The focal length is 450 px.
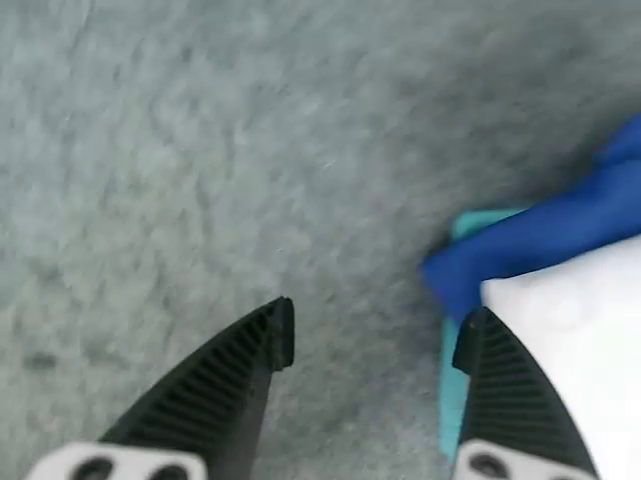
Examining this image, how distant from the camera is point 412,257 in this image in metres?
0.25

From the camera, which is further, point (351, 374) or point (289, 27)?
point (351, 374)

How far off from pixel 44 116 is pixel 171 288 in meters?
0.10

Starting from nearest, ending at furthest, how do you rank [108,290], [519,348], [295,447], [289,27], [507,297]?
[519,348] < [507,297] < [289,27] < [108,290] < [295,447]

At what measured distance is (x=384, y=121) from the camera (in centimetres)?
23.0

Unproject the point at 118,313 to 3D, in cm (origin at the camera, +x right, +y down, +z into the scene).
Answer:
(-11.5, 4.0, 24.6)

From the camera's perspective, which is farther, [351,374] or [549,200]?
[351,374]

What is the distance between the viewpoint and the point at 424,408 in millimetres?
274

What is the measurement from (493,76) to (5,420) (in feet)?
1.08

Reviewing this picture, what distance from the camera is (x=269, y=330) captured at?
117mm

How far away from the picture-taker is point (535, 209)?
0.21 meters

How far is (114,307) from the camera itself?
0.25m

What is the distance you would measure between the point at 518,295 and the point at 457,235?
5.1 centimetres

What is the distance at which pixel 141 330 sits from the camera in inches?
9.83

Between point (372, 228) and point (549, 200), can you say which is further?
point (372, 228)

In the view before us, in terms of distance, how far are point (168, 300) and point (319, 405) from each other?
0.11 metres

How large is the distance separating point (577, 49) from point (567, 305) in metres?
0.14

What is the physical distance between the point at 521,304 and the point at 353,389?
119 mm

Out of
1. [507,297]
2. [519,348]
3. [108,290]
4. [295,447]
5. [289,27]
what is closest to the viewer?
[519,348]

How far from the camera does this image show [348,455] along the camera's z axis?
280 mm

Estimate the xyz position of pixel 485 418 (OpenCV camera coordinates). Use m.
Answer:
(0.029, 0.034, 0.086)

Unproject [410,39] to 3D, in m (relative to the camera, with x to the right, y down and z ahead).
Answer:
(0.039, -0.099, 0.222)

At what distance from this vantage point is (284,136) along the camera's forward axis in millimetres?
229
